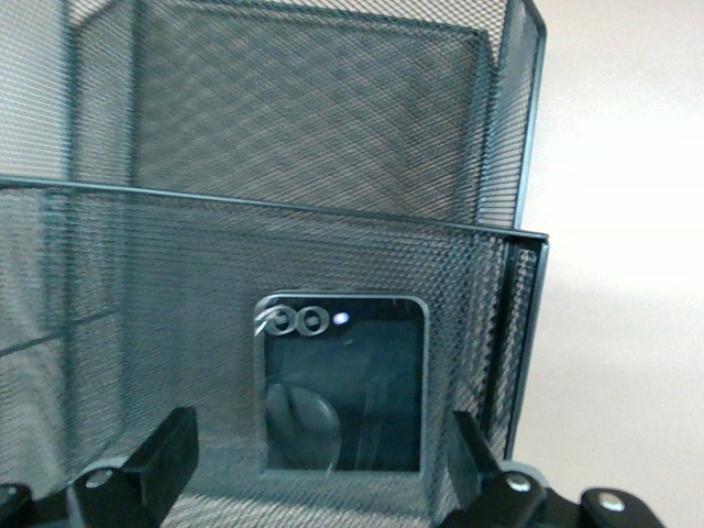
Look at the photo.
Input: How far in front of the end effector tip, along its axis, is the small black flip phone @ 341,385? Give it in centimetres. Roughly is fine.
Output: approximately 2 centimetres
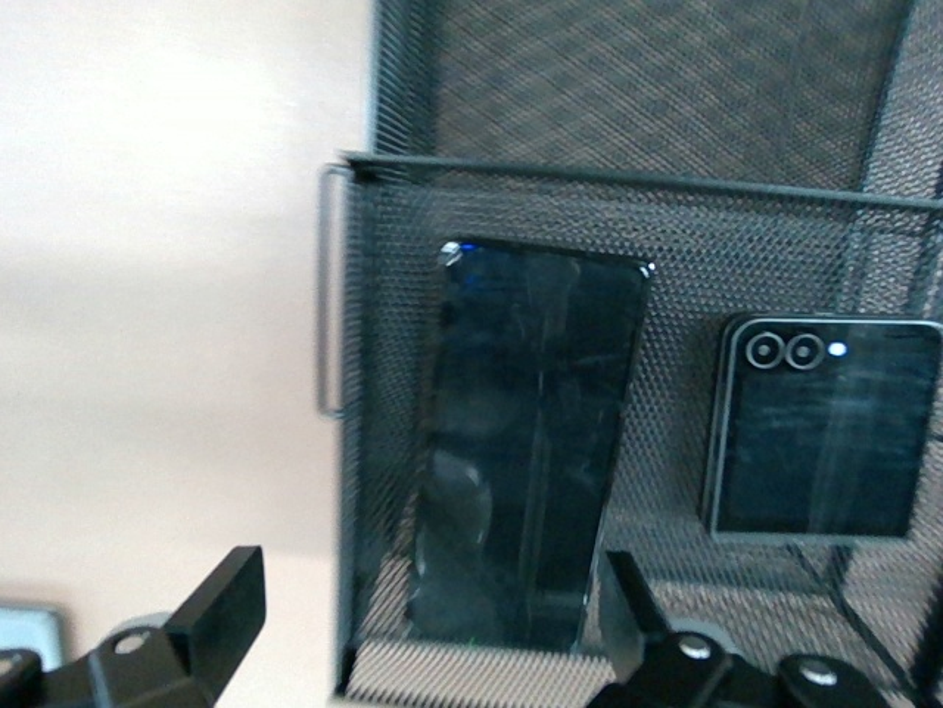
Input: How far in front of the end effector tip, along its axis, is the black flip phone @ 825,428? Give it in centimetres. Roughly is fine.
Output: approximately 4 centimetres
